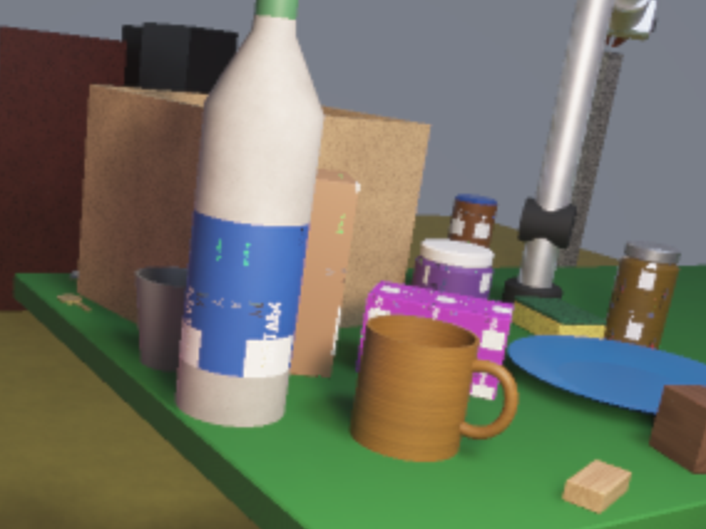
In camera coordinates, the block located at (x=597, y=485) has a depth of 25.7 in.
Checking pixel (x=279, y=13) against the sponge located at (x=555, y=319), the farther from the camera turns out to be the sponge located at (x=555, y=319).
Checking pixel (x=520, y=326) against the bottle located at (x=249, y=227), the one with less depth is the bottle located at (x=249, y=227).
